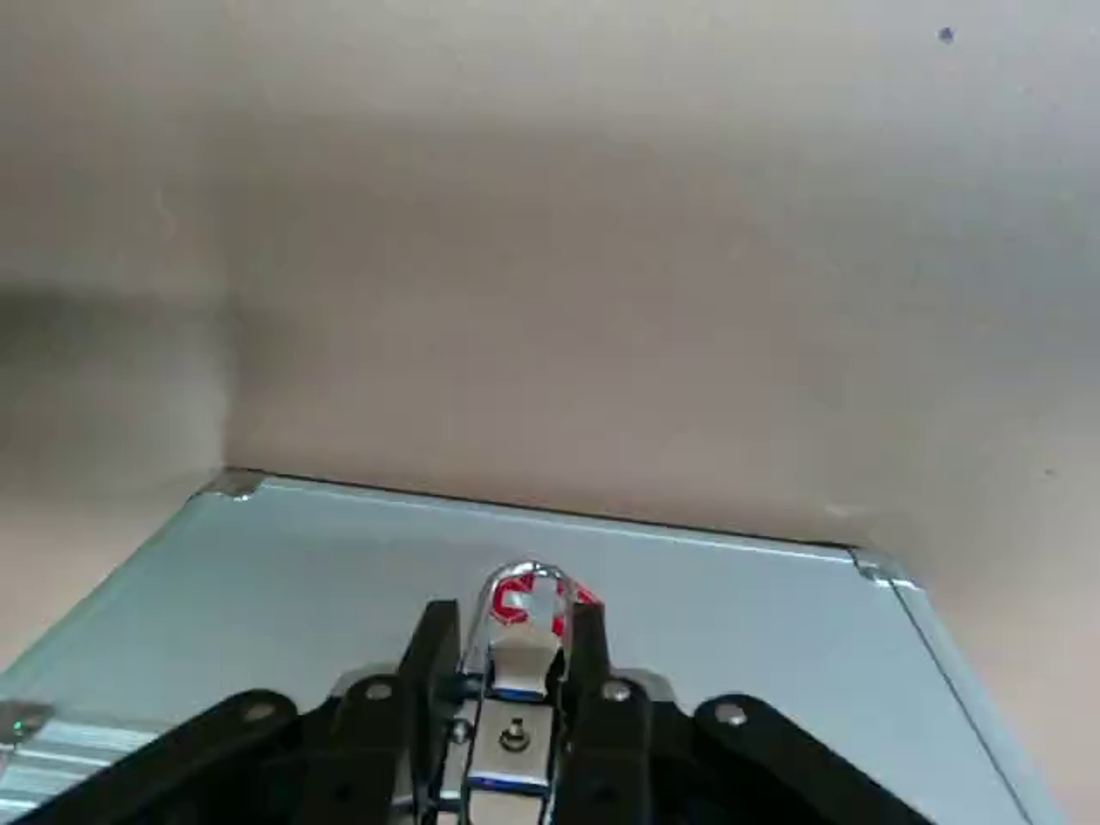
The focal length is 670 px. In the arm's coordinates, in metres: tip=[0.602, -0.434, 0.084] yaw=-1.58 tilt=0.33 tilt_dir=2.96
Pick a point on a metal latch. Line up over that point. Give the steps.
Metal latch: pixel (514, 686)
Spot straight below the gripper: (517, 638)
Offset right in the image ≈ 0.001 m
Offset up in the image ≈ 0.000 m
Image right, in the arm's axes = (cos(yaw), sin(yaw)) = (cos(-1.58), sin(-1.58)) = (-0.009, -1.000)
Image up, in the arm's axes = (-sin(yaw), cos(yaw)) = (1.000, -0.009)
Move = offset right × image right + offset up × image up = 0.001 × (-0.009, -1.000) + 0.000 × (1.000, -0.009) = (0.000, -0.001) m
Goal = tip + move = (0.602, -0.434) + (0.000, -0.001) = (0.602, -0.435) m
Distance to move = √(0.000² + (-0.001)²) = 0.001 m
Lined up before moving (within 0.02 m)? 0.001 < 0.02, so yes
